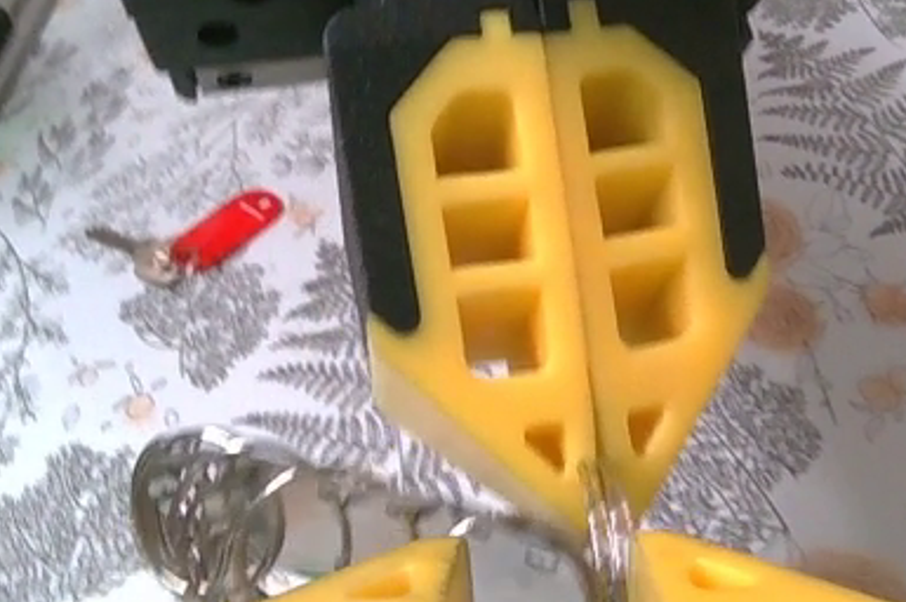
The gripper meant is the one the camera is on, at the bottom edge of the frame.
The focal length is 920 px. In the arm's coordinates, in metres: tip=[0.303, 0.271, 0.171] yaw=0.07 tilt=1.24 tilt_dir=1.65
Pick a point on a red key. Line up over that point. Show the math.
Red key: pixel (220, 233)
Going straight down, the gripper lands: below the image
Error right in the image ≈ -0.127 m
Error up in the image ≈ 0.214 m
Image right, in the arm's axes = (cos(yaw), sin(yaw)) = (cos(0.07), sin(0.07)) = (0.998, 0.070)
Image up, in the arm's axes = (-sin(yaw), cos(yaw)) = (-0.070, 0.998)
Move = error right × image right + error up × image up = -0.127 × (0.998, 0.070) + 0.214 × (-0.070, 0.998) = (-0.142, 0.205) m
Target = tip + move = (0.303, 0.271) + (-0.142, 0.205) = (0.161, 0.476) m
Length of the move = √((-0.142)² + 0.205²) = 0.249 m
Lined up to begin with (within 0.02 m)? 0.249 ≥ 0.02, so no
